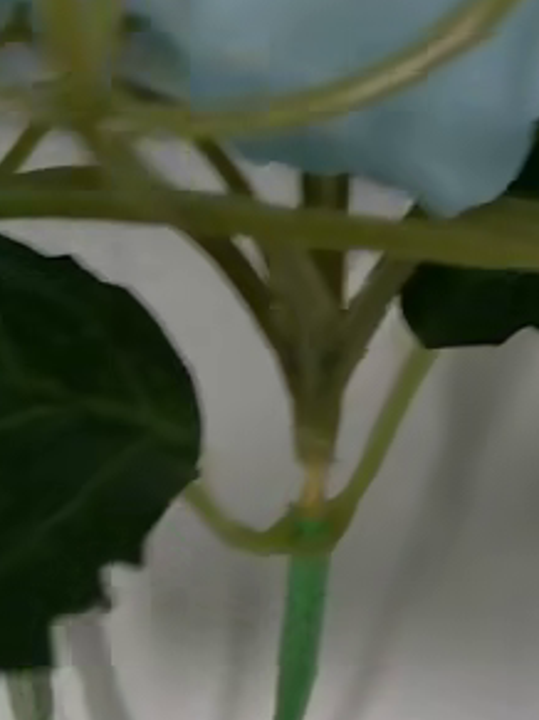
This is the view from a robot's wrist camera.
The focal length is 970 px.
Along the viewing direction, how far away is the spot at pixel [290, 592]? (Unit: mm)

Approx. 122 millimetres.

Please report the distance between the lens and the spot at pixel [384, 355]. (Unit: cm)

Approx. 11 centimetres.

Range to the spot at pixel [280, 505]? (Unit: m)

Approx. 0.12 metres.

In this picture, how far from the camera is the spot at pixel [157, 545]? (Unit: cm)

Approx. 12 centimetres.

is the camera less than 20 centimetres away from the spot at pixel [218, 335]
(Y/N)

Y.

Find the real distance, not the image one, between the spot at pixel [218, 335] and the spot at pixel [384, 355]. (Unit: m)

Approx. 0.02 metres.

